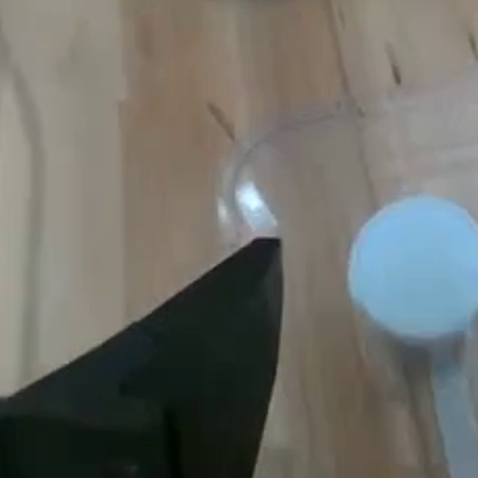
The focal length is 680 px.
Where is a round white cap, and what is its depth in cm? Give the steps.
Pixel: (420, 260)
Opposite edges: (371, 218), (472, 320)
Apparent size = √((472 − 371)² + (320 − 218)²) = 144 px
True size ≈ 2.9 cm
Depth = focal length × true size / apparent size = 680 × 2.9 / 144 = 13.7 cm
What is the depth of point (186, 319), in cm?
7.6
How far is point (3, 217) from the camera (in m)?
0.221
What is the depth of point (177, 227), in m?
0.210
